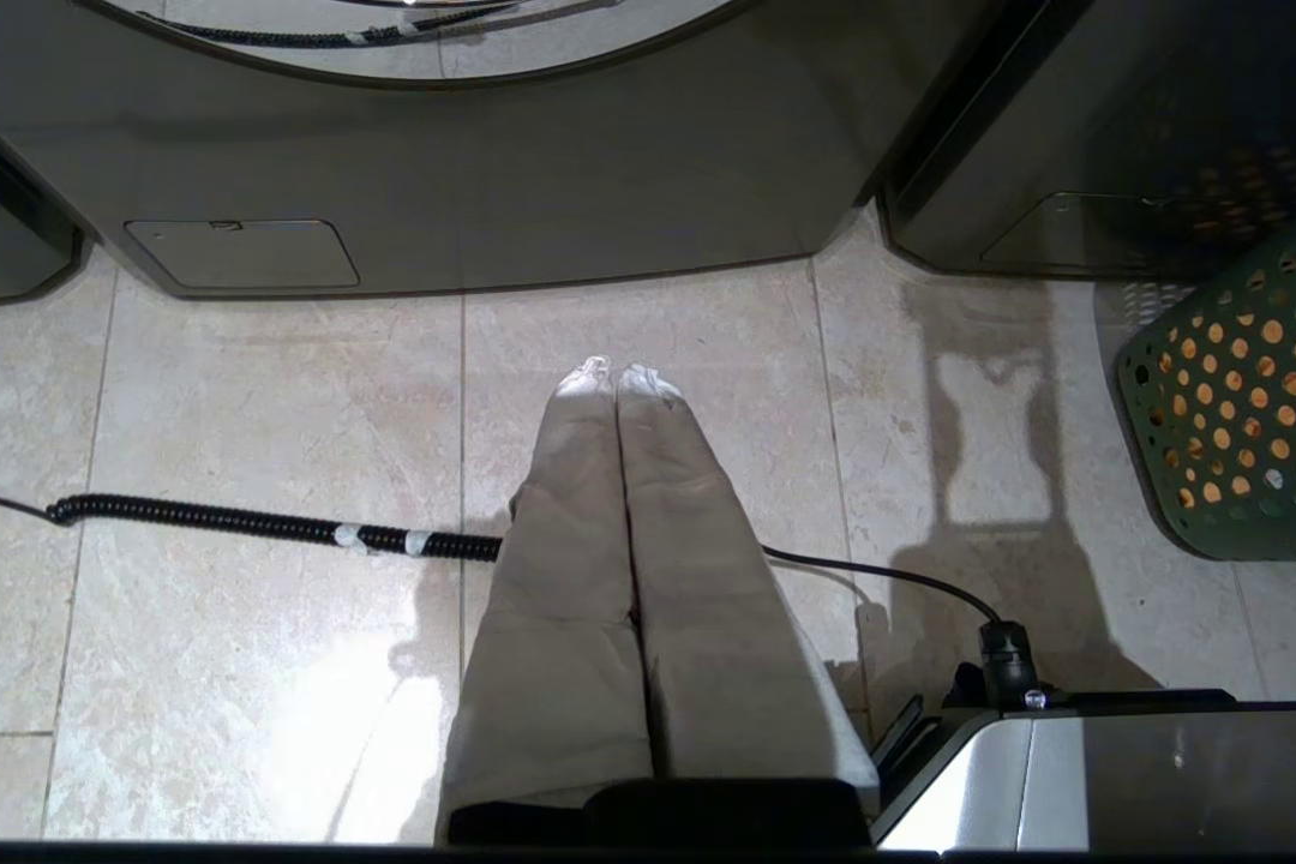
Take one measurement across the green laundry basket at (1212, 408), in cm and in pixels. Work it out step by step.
Real span ≈ 22.2 cm
Edge pixels: (1212, 281), (1212, 556)
Apparent span = 556 − 281 = 275 px
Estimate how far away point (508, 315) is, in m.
0.73
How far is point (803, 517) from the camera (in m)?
0.68
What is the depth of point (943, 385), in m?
0.70
